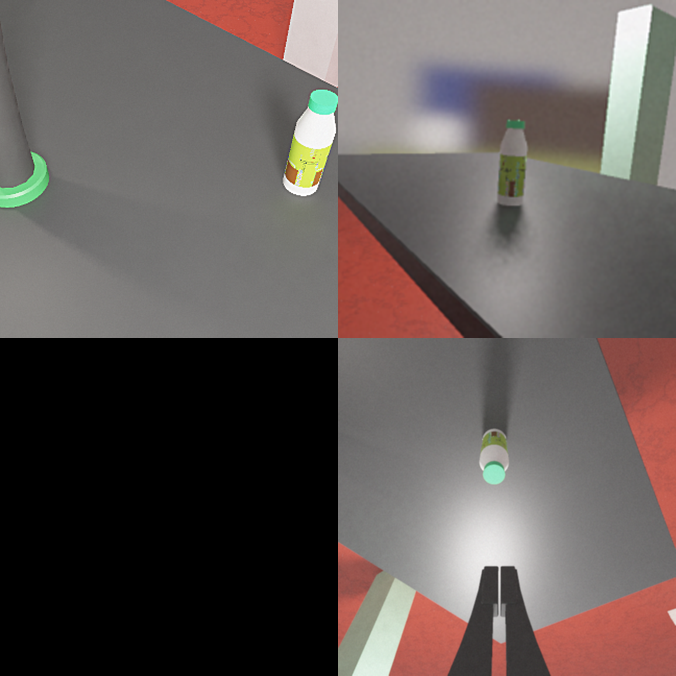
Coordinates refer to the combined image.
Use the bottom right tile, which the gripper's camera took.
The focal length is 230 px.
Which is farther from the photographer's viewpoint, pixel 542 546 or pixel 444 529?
pixel 542 546

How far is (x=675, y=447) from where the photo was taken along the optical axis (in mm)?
1249

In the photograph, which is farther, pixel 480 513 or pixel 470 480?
pixel 480 513

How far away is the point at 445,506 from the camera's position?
1.685 feet

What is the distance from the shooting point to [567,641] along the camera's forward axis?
8.204 feet

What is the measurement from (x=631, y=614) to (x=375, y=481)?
255.8 cm

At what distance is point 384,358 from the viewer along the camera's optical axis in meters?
0.351

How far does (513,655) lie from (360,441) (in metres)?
0.470

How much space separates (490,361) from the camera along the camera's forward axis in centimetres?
35.9

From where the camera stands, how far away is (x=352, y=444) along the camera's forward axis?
424 mm

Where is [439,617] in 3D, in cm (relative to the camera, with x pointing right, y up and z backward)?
(-62.8, -103.3, -212.5)

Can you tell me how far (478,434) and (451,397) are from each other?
2.96 inches

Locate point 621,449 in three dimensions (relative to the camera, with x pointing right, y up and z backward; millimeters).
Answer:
(228, 113, -452)

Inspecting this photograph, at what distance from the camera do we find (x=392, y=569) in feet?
2.057

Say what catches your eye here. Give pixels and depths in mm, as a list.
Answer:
- bottle (493, 456): 328 mm

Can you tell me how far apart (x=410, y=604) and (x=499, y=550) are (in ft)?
3.993

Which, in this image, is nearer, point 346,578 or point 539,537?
point 539,537

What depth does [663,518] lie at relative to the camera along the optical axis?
0.558m
